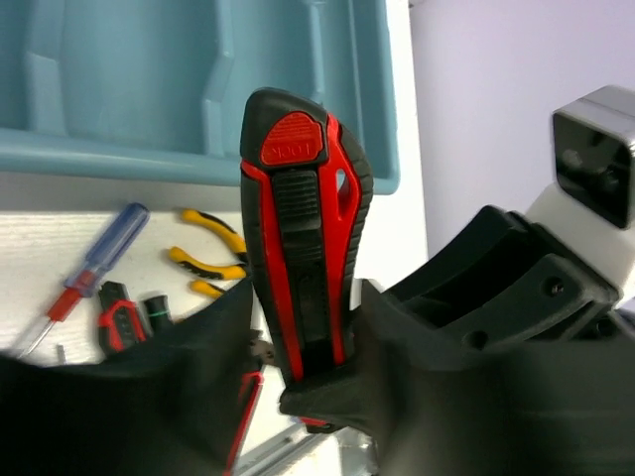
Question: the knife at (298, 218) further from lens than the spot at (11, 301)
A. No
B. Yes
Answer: A

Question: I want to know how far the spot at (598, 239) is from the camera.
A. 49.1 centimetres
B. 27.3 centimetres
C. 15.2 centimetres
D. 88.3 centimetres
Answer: C

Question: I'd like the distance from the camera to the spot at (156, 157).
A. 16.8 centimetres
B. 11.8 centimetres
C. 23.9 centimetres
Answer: C

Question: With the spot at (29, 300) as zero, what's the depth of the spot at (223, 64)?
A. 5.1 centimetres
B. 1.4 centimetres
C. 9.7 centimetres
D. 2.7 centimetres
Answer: A

